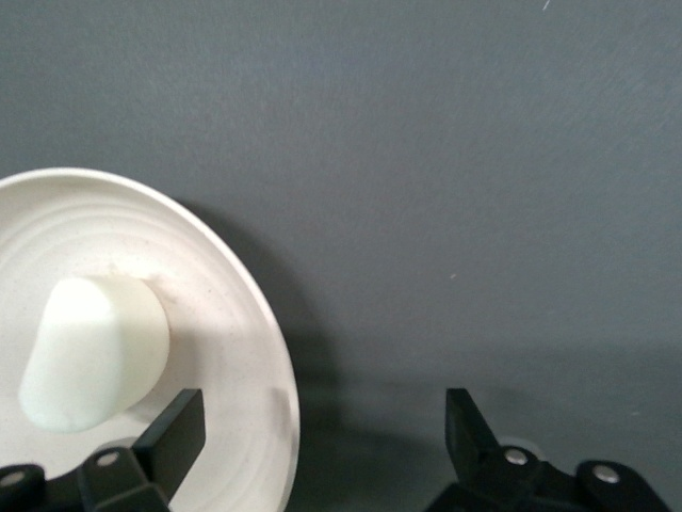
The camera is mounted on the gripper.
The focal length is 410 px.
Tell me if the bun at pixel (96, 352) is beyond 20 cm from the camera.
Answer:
no
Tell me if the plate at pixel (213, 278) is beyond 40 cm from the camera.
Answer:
no
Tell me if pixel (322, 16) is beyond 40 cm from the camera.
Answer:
no
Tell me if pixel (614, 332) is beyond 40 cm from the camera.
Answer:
no
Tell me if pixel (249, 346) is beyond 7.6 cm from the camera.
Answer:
yes
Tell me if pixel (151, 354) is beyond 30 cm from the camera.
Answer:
no
